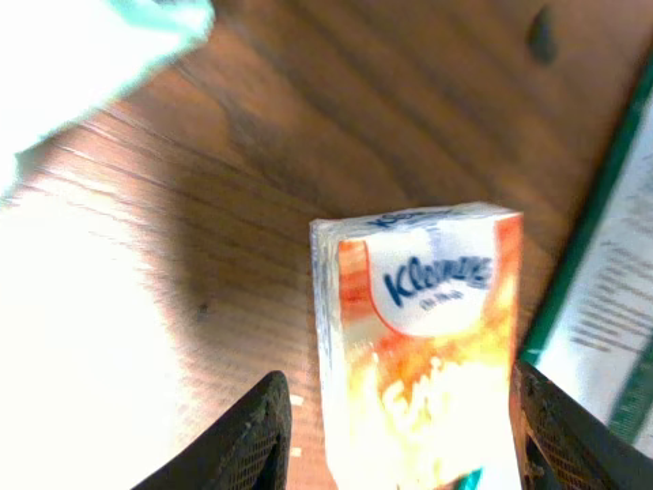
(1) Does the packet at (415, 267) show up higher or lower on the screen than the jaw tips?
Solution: higher
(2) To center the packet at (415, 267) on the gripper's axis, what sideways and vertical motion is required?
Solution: right 0.006 m, up 0.023 m
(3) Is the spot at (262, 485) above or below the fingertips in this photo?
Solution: below
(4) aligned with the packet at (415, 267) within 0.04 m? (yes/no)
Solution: yes
